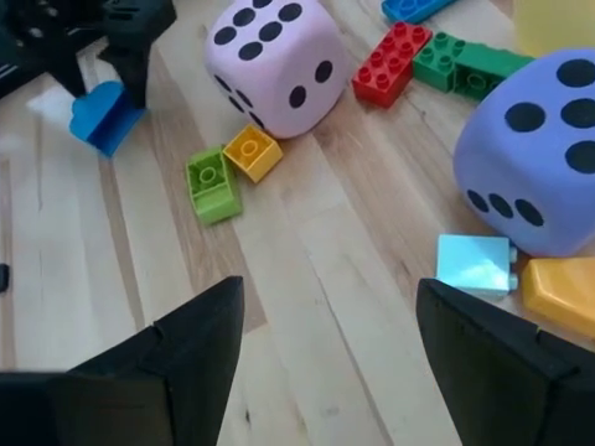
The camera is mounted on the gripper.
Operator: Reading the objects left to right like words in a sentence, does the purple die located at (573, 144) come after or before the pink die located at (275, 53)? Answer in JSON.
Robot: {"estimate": "after"}
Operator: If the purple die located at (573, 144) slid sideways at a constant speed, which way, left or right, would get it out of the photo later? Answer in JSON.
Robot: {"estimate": "left"}
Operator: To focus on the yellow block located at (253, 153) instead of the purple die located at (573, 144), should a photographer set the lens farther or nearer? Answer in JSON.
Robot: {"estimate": "farther"}
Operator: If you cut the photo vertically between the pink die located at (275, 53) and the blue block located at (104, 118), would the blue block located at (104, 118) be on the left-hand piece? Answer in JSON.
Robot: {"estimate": "yes"}
